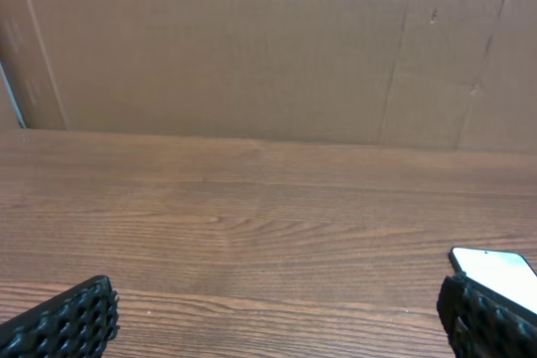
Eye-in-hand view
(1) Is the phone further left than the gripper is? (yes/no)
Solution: no
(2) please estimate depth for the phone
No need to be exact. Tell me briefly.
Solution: About 13 in.
